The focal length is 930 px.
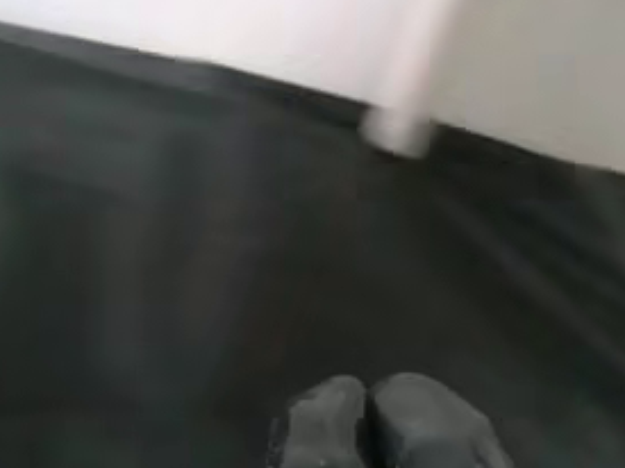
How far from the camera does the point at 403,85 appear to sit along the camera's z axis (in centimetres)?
54.2

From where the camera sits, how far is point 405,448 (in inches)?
2.94

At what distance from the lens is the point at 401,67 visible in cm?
53.9

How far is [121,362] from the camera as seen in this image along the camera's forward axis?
0.31 m

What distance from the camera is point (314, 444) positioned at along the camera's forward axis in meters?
0.08
